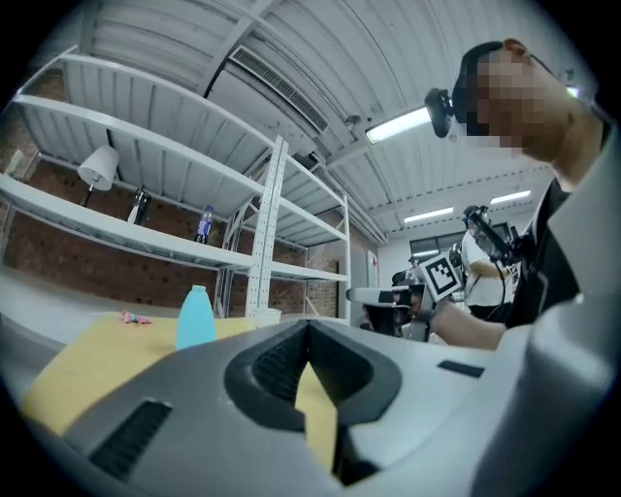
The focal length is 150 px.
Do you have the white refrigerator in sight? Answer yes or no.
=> No
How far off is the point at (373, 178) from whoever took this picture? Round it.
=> 241 cm
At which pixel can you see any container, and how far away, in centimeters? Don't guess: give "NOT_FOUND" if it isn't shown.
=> (195, 317), 21 cm
